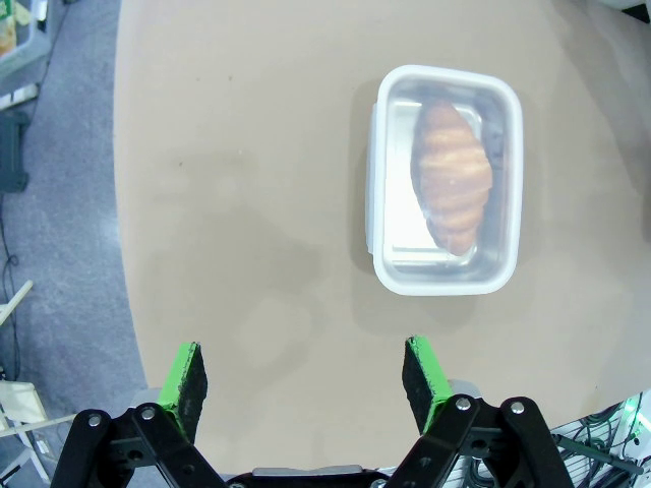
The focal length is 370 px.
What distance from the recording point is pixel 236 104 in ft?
1.083

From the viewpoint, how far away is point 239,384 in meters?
0.385

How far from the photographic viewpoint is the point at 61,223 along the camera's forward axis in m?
1.254

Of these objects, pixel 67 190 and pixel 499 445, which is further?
pixel 67 190

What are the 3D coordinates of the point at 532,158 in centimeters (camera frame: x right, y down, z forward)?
(23.0, -10.0, 34.1)

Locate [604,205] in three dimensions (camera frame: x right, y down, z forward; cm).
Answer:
(34.8, -5.6, 35.0)

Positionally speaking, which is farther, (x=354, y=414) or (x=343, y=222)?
(x=354, y=414)

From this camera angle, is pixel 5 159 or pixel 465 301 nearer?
pixel 465 301

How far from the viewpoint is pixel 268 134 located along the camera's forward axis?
13.24 inches

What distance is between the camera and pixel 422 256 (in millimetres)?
358

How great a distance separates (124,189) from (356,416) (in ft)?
1.169

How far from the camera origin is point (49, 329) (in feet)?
4.351

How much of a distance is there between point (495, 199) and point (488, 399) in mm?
241

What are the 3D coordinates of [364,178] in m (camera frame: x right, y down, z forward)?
(0.045, -0.070, 0.346)

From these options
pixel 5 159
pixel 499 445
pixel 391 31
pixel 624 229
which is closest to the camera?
pixel 499 445

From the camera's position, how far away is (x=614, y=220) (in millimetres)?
354

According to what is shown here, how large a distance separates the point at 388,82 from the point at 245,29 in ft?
0.493

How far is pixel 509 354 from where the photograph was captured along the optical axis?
38.4 centimetres

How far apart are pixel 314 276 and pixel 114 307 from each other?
4.108ft

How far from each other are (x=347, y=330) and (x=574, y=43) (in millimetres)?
434

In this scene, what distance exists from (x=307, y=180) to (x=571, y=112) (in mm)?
312

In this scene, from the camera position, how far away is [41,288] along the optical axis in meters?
1.294

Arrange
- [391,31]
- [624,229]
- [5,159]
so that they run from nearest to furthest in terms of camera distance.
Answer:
1. [391,31]
2. [624,229]
3. [5,159]
